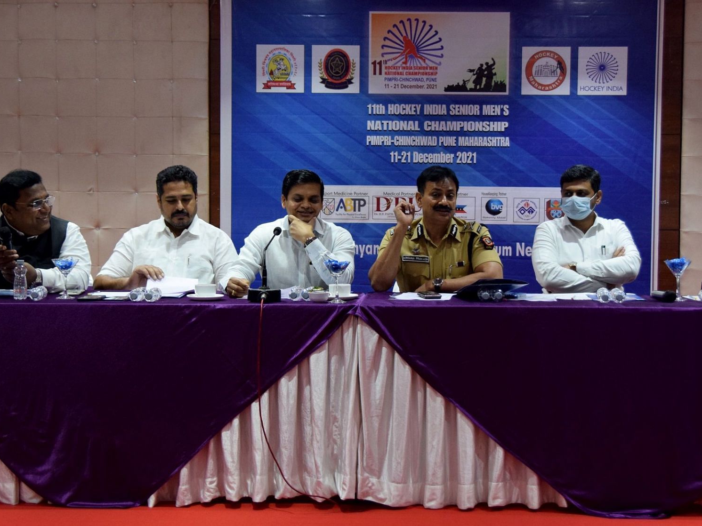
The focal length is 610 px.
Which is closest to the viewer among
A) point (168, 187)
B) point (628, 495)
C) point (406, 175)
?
point (628, 495)

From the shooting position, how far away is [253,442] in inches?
89.4

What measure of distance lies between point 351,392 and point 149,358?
0.74 metres

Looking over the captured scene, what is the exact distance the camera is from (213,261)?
326 cm

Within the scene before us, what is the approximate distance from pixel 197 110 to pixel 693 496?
138 inches

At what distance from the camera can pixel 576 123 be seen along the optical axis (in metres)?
3.90

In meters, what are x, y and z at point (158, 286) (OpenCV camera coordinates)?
(-0.80, 0.10, 2.60)

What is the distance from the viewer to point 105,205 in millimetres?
4248

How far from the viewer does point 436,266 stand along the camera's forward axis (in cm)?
310

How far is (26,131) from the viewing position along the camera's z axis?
4.24 meters

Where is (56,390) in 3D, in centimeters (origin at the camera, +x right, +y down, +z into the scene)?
(-106, 46, 229)

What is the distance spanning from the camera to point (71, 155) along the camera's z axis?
13.9ft

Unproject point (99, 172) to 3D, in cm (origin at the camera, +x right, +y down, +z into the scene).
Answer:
(-169, -61, 423)

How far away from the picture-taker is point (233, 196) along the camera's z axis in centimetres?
413

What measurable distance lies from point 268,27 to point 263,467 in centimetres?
288

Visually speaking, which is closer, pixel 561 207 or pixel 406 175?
pixel 561 207

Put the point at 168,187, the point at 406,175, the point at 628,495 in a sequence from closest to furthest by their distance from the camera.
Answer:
the point at 628,495 < the point at 168,187 < the point at 406,175

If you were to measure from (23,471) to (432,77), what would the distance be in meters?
3.06

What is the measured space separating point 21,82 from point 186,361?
2.96 m

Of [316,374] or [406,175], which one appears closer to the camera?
[316,374]

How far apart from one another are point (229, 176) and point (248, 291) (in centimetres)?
187

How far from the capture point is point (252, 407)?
227 centimetres
